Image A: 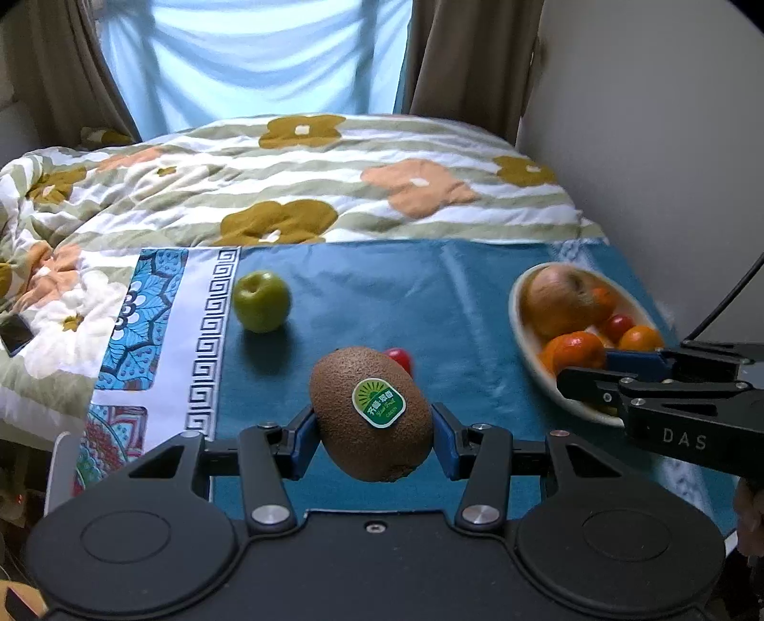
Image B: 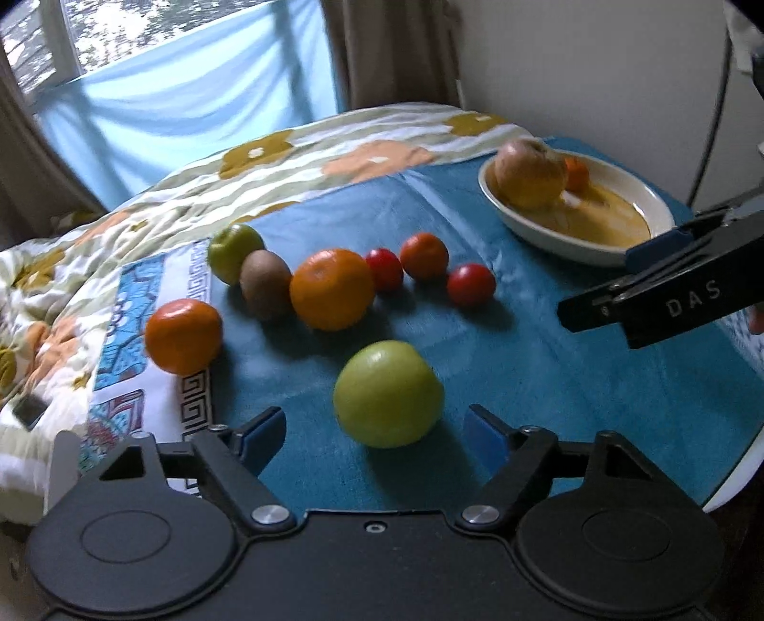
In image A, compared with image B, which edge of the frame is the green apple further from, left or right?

right

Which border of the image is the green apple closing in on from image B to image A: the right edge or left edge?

left edge

